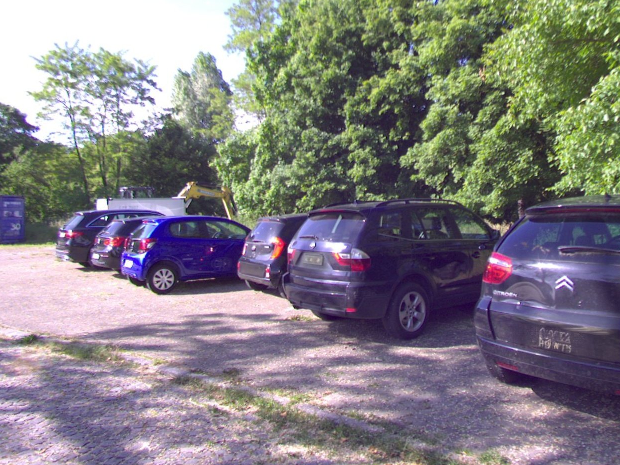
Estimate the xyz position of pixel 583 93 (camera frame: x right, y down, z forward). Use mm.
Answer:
(6787, -3345, 11616)

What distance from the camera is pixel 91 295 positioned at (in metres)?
10.3

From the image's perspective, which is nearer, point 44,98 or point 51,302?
point 51,302

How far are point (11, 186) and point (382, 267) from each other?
55.0 m

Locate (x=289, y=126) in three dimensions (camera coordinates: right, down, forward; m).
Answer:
(-1.19, -6.04, 29.16)

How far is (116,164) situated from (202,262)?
36507 mm

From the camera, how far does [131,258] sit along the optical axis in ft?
32.8

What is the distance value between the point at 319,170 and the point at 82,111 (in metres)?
30.6

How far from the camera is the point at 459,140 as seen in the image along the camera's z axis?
19.0 m

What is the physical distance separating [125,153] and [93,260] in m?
30.6

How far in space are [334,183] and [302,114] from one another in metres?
4.27

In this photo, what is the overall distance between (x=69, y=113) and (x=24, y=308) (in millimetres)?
40449

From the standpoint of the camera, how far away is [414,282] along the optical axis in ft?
20.4

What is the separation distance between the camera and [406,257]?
5.93m

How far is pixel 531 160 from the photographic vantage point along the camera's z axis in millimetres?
16260

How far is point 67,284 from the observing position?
12120 millimetres

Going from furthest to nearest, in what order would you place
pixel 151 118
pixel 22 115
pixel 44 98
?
1. pixel 22 115
2. pixel 151 118
3. pixel 44 98

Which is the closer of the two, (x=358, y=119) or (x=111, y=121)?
(x=358, y=119)

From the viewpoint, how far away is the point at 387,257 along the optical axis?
571cm

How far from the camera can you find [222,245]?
10.5 m

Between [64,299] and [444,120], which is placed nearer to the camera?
[64,299]

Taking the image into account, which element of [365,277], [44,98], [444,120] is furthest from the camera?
[44,98]

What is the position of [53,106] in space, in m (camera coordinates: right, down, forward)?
(-20.89, -10.11, 42.65)
